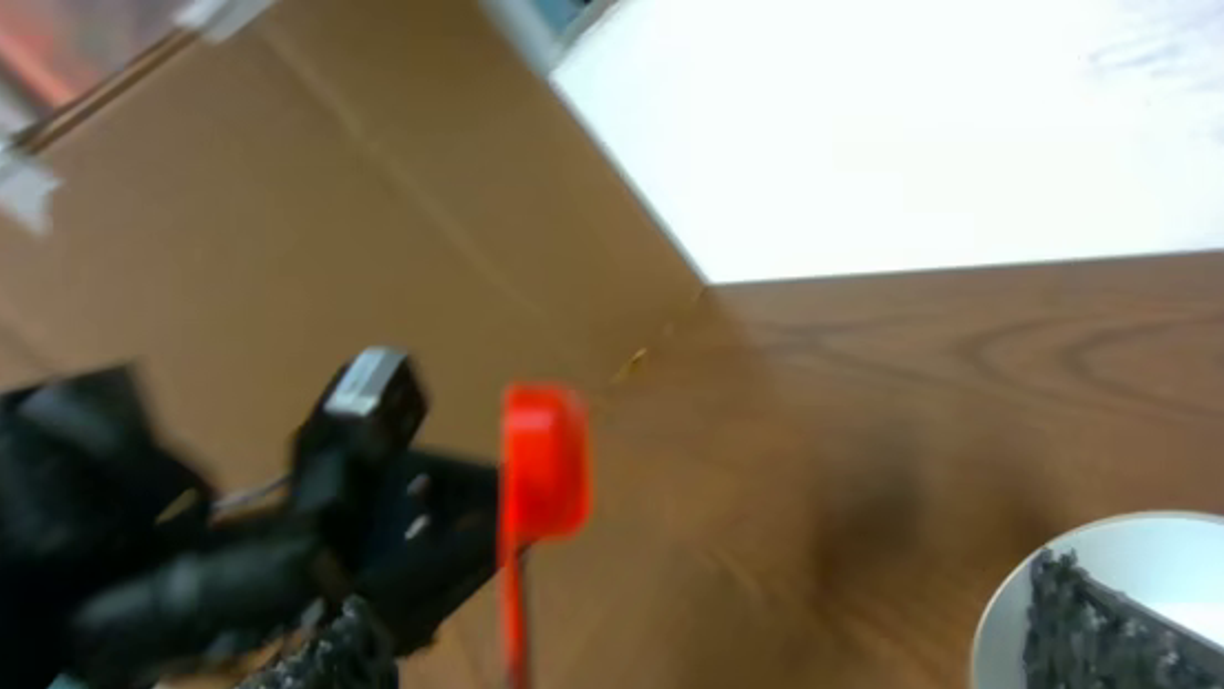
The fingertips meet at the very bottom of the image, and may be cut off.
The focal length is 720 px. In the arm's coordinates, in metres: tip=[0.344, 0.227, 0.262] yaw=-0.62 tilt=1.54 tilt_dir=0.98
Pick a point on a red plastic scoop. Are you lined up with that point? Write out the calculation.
Red plastic scoop: pixel (545, 486)
Spot straight below the gripper: below the image
Error right in the image ≈ -0.088 m
Error up in the image ≈ 0.156 m
Image right, in the arm's axes = (cos(yaw), sin(yaw)) = (cos(-0.62), sin(-0.62)) = (0.814, -0.581)
Image up, in the arm's axes = (-sin(yaw), cos(yaw)) = (0.581, 0.814)
Move = error right × image right + error up × image up = -0.088 × (0.814, -0.581) + 0.156 × (0.581, 0.814) = (0.019, 0.178) m
New position = tip + move = (0.344, 0.227) + (0.019, 0.178) = (0.363, 0.405) m
Distance to move = √(0.019² + 0.178²) = 0.179 m
Lined up (within 0.02 m)? 0.179 ≥ 0.02, so no
